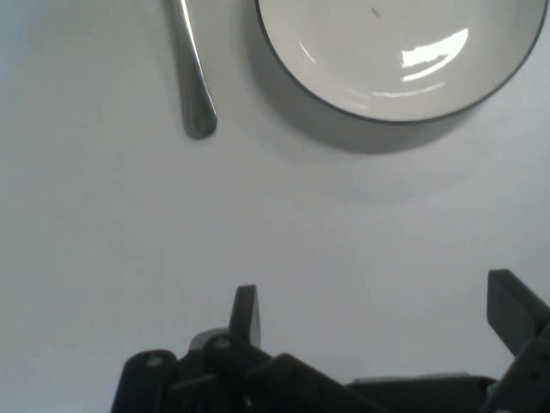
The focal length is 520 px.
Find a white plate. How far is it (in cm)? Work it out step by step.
Pixel: (392, 60)
Opposite edges: (279, 61), (524, 61)
Apparent size = 524 - 279 = 245 px
Actual size ≈ 15.3 cm
Distance from the camera = focal length × actual size / apparent size = 520 × 15.3 / 245 = 32.5 cm
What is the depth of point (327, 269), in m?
0.34
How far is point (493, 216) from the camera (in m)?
0.34
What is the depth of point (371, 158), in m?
0.35
